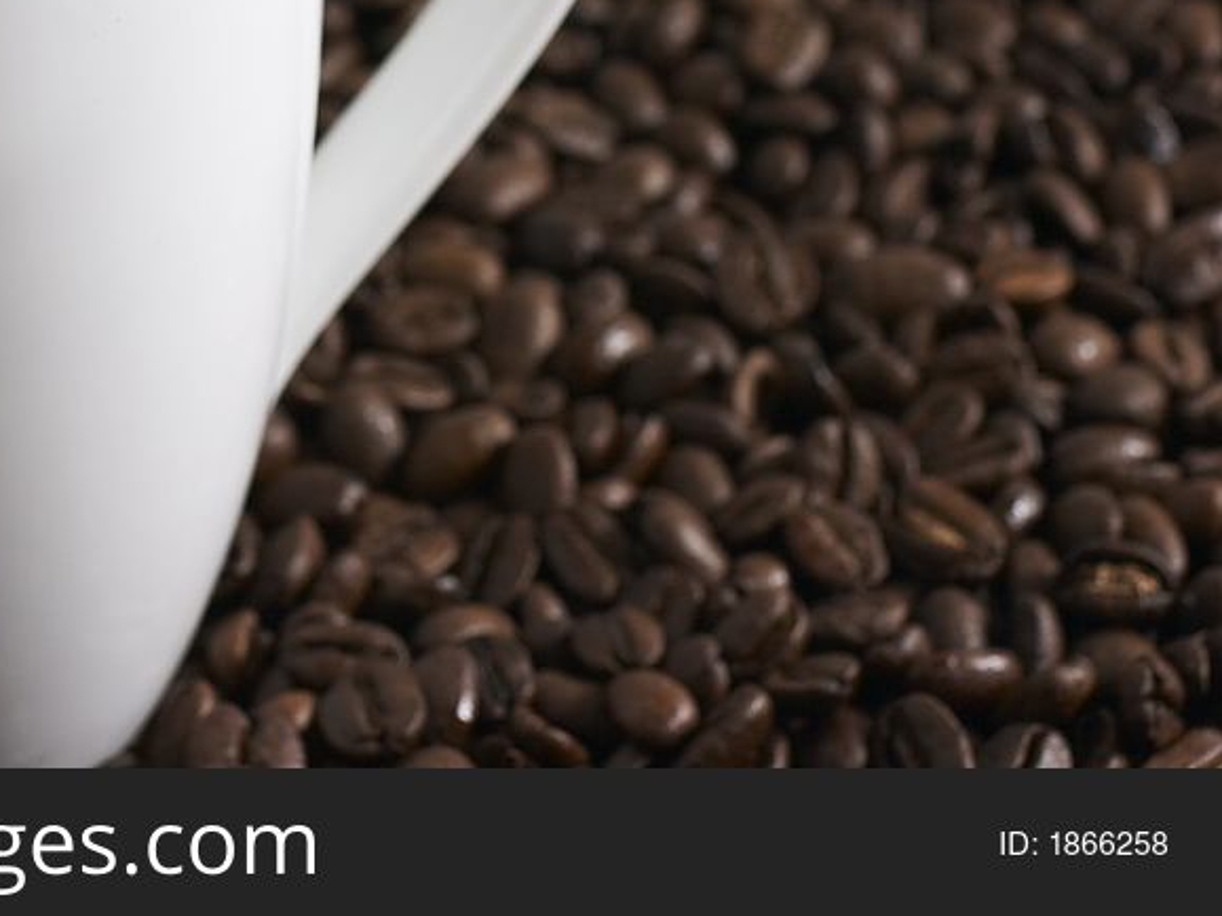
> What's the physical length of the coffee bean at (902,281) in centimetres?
Roughly 1.3 cm.
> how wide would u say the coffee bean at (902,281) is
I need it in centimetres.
Approximately 0.7 cm.
